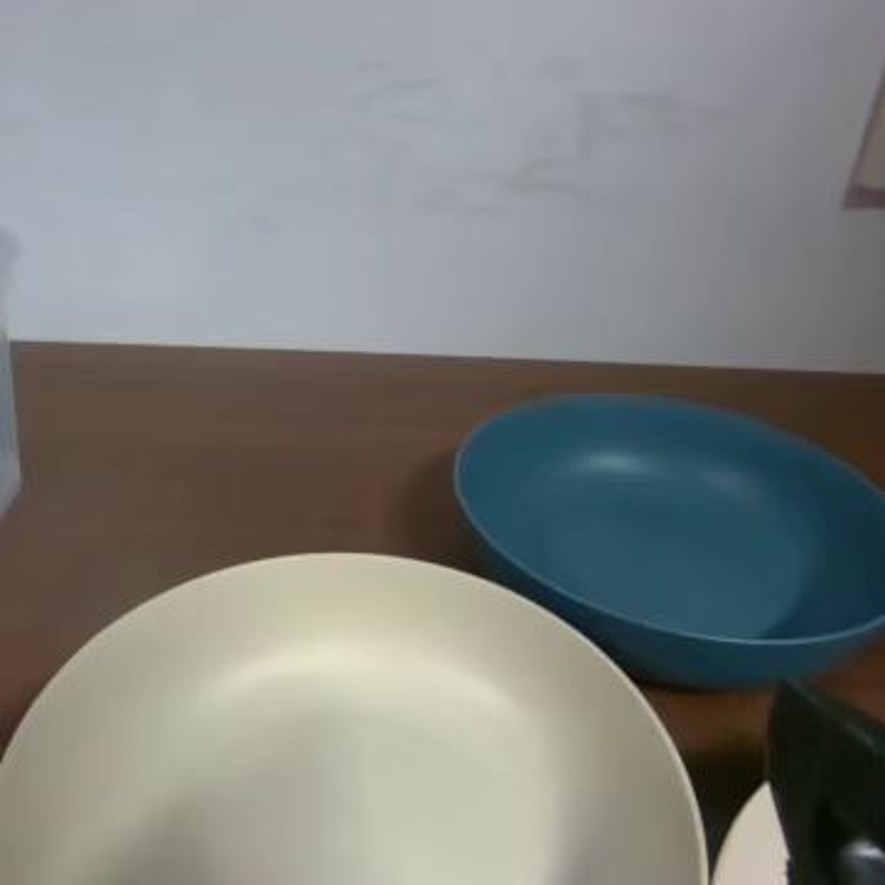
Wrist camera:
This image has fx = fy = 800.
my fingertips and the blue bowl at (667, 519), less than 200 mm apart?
No

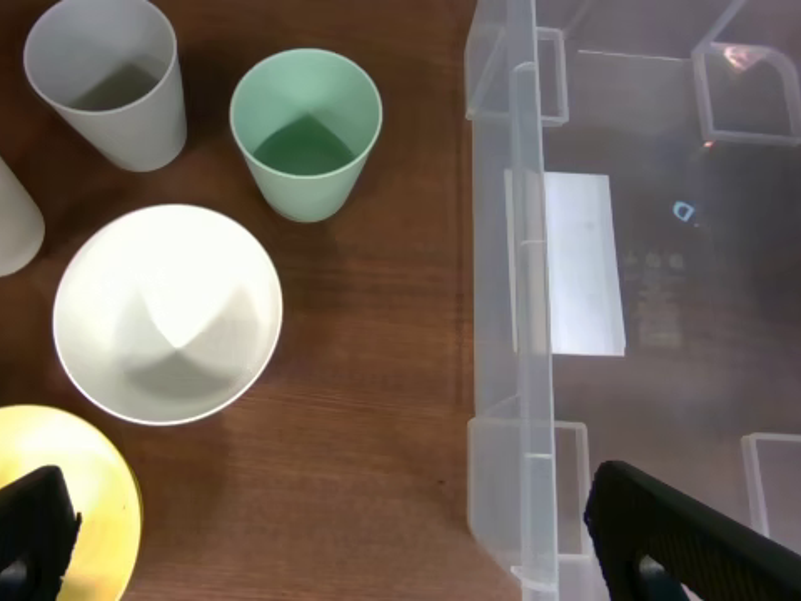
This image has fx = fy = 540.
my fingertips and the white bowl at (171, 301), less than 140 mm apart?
No

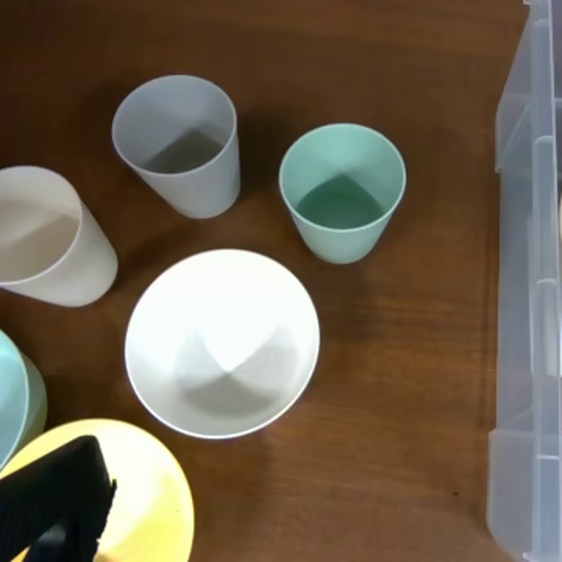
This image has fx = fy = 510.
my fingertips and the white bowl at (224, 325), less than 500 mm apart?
Yes

